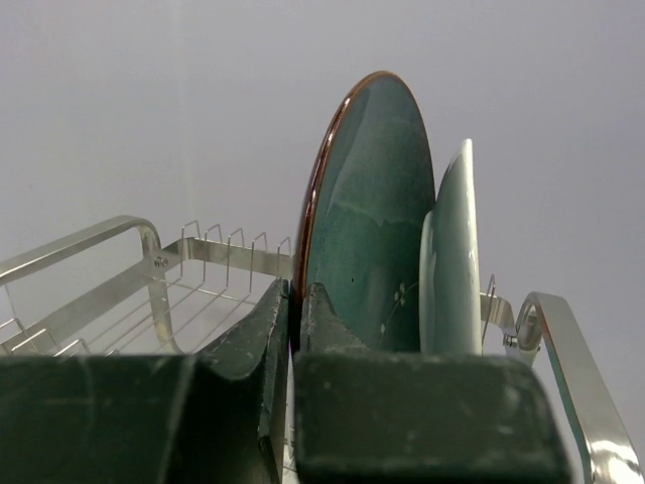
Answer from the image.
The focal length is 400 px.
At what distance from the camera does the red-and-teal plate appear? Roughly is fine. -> 8 inches
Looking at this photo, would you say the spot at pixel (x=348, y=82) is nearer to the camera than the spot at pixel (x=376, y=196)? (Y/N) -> N
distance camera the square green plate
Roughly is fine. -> no square green plate in view
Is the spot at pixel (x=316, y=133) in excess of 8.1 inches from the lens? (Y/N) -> Y
